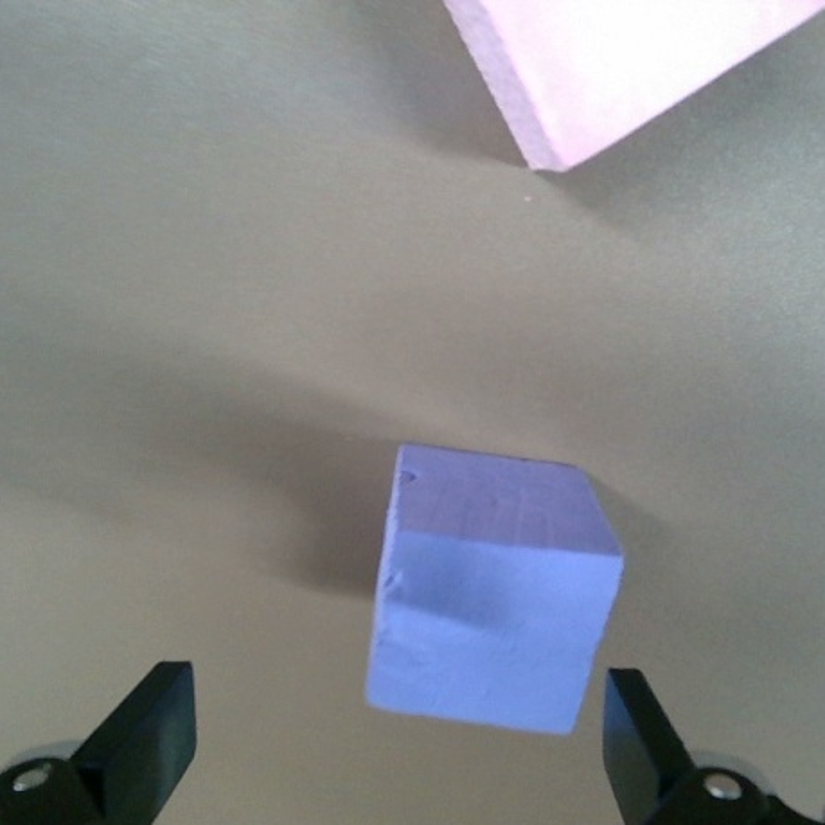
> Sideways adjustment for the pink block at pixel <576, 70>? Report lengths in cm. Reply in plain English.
Taken left-right from the claw, the pink block at pixel <576, 70> is located 3.5 centimeters to the right.
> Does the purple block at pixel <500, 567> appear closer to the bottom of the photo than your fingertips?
No.
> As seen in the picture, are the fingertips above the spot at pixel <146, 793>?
Yes.
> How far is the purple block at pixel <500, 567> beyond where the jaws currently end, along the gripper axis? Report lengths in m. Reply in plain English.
The axial distance from the jaws to the purple block at pixel <500, 567> is 0.009 meters.
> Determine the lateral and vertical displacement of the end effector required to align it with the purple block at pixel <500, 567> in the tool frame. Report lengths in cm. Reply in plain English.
In gripper coordinates, pointing the fingers straight at the purple block at pixel <500, 567> calls for a shift of 2.4 centimeters to the right and 3.0 centimeters up.
